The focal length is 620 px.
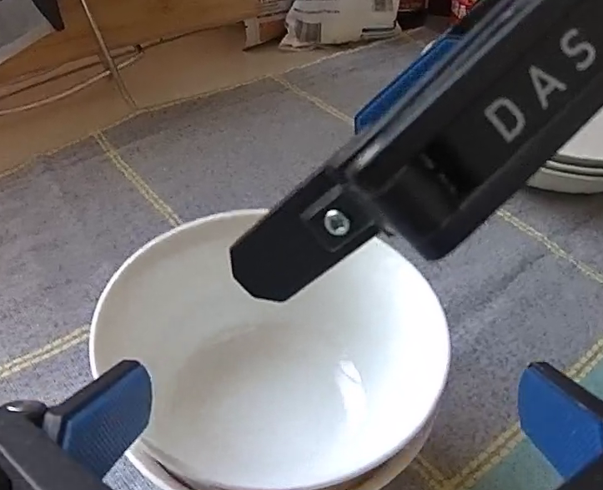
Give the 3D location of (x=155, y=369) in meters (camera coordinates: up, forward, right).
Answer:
(-0.042, 0.203, -0.049)

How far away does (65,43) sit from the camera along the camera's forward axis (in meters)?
0.375

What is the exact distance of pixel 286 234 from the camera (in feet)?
0.449

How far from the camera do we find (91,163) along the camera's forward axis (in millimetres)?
377

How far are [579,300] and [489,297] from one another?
47mm

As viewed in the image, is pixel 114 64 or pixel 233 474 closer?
pixel 233 474

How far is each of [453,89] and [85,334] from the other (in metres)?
0.228

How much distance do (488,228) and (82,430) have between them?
0.883 feet

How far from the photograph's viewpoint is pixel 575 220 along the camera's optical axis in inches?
13.20

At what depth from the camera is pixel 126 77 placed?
477 millimetres

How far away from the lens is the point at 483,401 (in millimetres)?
242

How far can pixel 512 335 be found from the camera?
271 mm

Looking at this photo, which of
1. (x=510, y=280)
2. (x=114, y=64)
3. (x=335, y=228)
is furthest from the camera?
(x=114, y=64)

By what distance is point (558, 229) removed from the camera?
328 mm

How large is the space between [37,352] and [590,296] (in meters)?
0.265

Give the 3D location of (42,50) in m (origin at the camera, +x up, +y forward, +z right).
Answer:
(0.125, 0.369, -0.170)

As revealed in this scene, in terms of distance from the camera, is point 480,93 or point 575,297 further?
point 575,297

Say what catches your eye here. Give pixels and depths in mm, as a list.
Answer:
- grey checked cloth (10, 229): 326 mm
